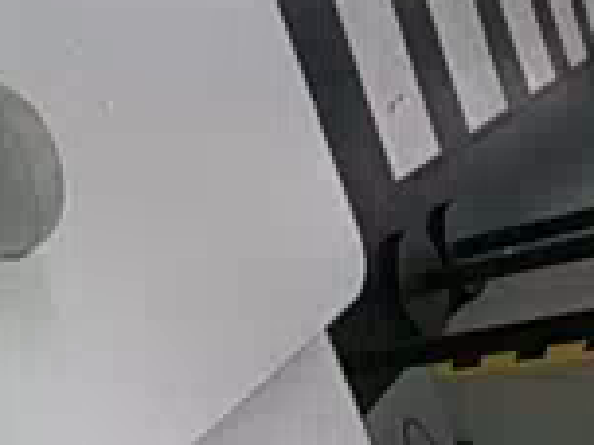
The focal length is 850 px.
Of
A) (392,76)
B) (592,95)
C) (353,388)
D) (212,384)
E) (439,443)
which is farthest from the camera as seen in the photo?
(592,95)

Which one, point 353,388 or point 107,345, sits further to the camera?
point 353,388

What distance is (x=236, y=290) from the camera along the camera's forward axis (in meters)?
0.50

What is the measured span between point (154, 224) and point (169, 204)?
0.060 ft

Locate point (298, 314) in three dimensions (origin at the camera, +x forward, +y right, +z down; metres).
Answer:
(0.554, 0.001, 0.060)

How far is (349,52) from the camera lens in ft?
8.00

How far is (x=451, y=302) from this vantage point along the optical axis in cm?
256.8

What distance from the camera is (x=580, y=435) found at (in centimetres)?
227.4

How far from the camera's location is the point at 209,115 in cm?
51.7

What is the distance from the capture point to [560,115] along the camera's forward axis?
430.0cm

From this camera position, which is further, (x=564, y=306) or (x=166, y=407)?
(x=564, y=306)

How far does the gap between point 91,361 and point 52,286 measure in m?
0.04

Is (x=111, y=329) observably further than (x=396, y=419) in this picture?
No

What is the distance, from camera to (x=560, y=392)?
228.7 centimetres

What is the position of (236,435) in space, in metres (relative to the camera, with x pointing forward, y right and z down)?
(0.543, -0.039, 0.136)

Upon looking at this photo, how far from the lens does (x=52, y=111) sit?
413 mm

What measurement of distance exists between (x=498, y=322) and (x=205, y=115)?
204.2cm

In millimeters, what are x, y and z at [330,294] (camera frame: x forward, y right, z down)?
(590, 23, 50)

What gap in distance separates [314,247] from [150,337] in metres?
0.18

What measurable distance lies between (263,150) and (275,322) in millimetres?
113

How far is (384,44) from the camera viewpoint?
8.745 feet

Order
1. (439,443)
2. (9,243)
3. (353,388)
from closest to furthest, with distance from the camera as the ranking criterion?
(9,243), (353,388), (439,443)

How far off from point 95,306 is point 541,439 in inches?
84.31
